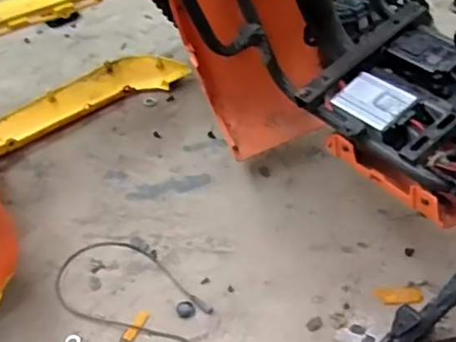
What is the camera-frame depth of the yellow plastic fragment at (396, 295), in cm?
83.3
